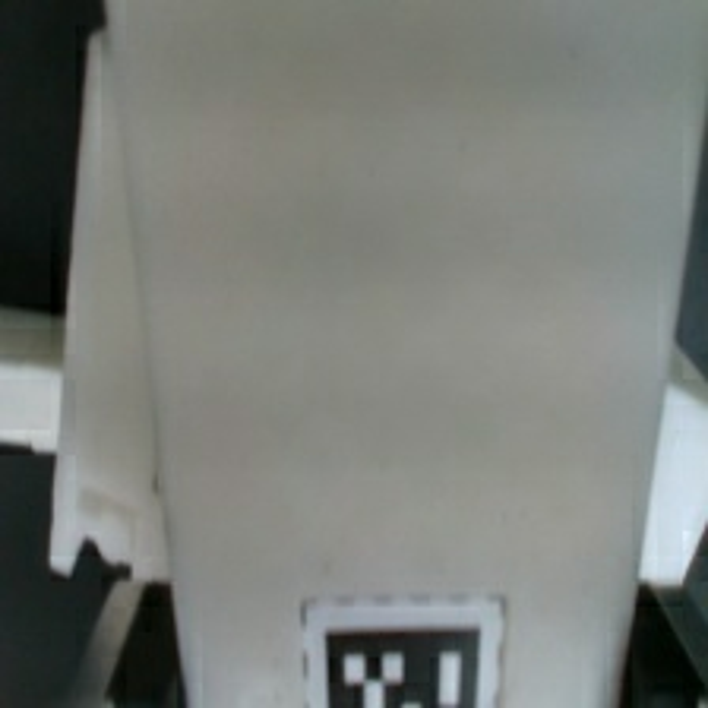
what's the real distance pixel 7,90 to pixel 39,235
Report lengths in inches. 1.4
How far is pixel 36,213 to pixel 36,409? Report lengths in inches. 1.9
From where this photo was taken, how far away is pixel 39,235? Report lengths in inches. 8.6
Could you estimate how far pixel 7,90 is from the camera? Report lengths in inches. 8.1
Let me know the depth of pixel 36,409. Report lengths in inches. 8.1
please estimate depth for pixel 14,330
Report lengths in inches. 8.5
